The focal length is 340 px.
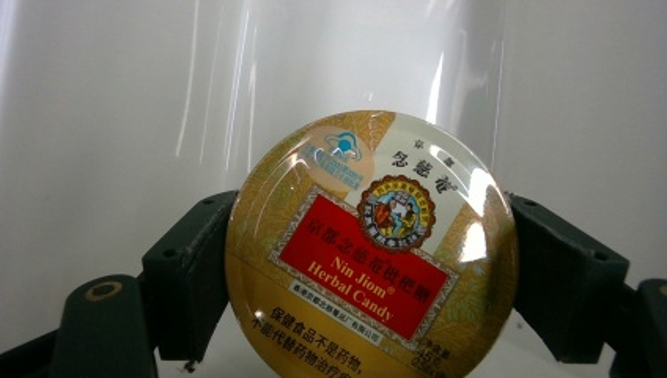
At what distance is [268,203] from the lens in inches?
3.08

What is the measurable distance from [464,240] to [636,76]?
21.8 centimetres

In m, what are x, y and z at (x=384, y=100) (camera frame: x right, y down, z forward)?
(0.030, -0.052, 0.200)

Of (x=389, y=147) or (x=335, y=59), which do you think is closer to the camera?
(x=389, y=147)

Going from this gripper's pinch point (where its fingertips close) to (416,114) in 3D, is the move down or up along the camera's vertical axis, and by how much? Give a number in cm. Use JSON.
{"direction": "up", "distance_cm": 5.2}

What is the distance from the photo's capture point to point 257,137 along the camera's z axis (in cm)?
19.6

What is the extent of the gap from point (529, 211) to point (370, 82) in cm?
13.7

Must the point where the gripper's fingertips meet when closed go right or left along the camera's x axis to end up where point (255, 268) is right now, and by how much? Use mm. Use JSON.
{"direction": "left", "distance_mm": 28}

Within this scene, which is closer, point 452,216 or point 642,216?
point 452,216

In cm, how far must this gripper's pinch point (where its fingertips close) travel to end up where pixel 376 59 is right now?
12.2

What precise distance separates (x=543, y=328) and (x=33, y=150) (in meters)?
0.249

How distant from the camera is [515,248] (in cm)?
7.9

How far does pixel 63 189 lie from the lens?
18.9cm

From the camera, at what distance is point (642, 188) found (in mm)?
205

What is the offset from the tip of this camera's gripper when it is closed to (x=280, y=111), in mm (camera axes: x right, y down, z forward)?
(-40, -53, 83)

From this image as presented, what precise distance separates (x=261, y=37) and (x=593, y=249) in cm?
18.9

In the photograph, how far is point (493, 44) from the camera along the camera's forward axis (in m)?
0.204

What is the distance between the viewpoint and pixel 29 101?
0.624 ft

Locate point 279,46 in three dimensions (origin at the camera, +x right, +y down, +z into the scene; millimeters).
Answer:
(-32, -83, 198)

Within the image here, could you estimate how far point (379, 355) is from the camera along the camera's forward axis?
0.078m

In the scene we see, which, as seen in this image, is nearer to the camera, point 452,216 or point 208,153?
point 452,216

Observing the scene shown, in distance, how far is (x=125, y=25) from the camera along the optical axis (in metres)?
0.198

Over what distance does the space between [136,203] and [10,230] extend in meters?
0.069

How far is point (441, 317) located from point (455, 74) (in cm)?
16.5

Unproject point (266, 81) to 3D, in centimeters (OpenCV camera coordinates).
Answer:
(-3.9, -6.3, 19.7)
